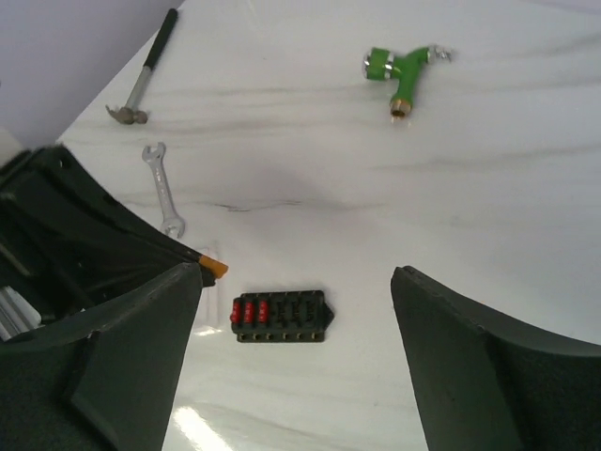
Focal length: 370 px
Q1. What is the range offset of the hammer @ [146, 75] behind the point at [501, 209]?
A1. Approximately 235 millimeters.

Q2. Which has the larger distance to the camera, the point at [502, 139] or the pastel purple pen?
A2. I don't see the pastel purple pen anywhere in the frame.

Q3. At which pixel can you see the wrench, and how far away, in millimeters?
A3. [166, 197], 501 millimeters

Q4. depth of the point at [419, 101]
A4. Approximately 452 millimeters.

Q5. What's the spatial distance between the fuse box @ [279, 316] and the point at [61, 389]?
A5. Approximately 313 millimeters.

